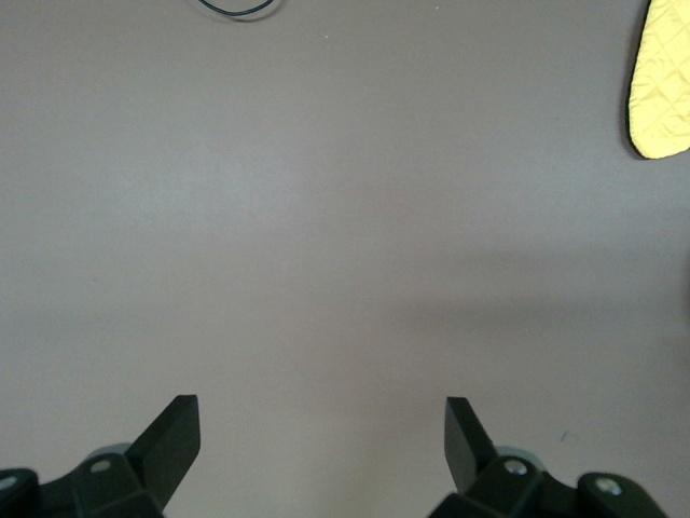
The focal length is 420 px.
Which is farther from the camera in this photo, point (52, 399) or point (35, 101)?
point (52, 399)

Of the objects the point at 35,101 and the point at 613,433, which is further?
the point at 613,433

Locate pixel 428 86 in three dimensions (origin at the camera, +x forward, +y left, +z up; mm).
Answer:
(581, -112, 247)

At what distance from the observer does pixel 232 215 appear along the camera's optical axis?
606 millimetres

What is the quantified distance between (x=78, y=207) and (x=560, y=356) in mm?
748

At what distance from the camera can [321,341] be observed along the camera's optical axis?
0.625m

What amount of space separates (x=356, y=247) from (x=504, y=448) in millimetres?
370

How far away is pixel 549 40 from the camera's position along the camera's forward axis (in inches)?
22.48

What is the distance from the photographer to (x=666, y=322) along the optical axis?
61.3 cm

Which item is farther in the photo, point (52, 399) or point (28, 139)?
point (52, 399)

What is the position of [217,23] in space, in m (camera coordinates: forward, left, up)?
(0.576, 0.182, 0.334)

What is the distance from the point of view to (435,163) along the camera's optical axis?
59.3cm

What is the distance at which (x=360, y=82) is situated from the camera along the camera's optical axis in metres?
0.582

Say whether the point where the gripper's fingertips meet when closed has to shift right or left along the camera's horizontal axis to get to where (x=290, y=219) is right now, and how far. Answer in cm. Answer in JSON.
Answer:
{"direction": "left", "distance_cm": 7.3}

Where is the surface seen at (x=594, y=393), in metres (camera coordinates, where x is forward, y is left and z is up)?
(0.627, -0.373, -0.196)

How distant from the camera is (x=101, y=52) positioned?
0.583 meters

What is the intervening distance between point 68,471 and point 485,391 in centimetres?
66.7

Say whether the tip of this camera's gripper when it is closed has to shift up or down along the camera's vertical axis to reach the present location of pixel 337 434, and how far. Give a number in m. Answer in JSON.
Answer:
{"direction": "down", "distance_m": 0.200}

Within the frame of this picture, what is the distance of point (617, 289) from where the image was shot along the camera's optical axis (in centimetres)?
60.9

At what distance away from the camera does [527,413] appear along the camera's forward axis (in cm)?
63.3

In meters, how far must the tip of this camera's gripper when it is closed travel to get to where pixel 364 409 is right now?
0.500

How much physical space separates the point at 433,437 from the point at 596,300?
1.043 feet

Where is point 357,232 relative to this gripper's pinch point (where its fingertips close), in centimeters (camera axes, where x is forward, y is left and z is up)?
(44.1, -2.3, 10.7)

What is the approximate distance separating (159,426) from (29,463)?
74.3 centimetres

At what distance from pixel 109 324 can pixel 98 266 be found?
90 millimetres
